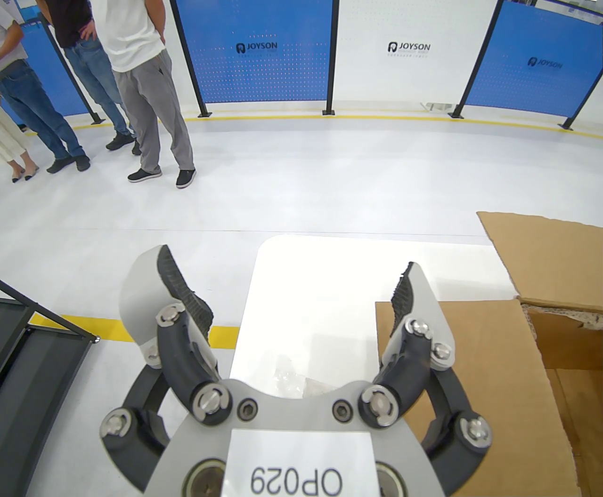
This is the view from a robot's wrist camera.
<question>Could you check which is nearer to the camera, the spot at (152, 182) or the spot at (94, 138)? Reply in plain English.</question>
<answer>It's the spot at (152, 182).</answer>
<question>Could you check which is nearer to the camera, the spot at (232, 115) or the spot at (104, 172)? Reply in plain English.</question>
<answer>It's the spot at (104, 172).</answer>
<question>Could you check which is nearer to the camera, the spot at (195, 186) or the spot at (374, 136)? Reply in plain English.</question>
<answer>It's the spot at (195, 186).</answer>
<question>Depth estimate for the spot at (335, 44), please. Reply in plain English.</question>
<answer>Roughly 204 centimetres.</answer>
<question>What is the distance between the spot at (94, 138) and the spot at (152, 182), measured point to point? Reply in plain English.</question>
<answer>Roughly 138 centimetres in a straight line.</answer>
